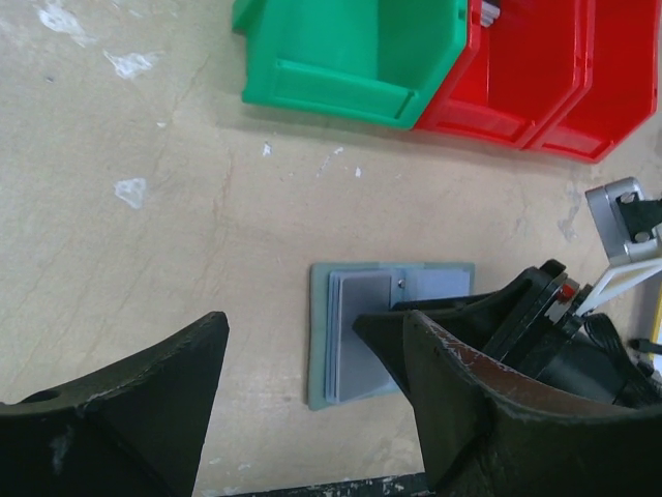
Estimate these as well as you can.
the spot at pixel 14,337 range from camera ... 200 millimetres
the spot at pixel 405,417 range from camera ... 331 millimetres
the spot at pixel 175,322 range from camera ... 238 millimetres
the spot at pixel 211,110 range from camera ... 242 millimetres
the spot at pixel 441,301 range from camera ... 283 millimetres
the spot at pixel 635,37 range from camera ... 359 millimetres
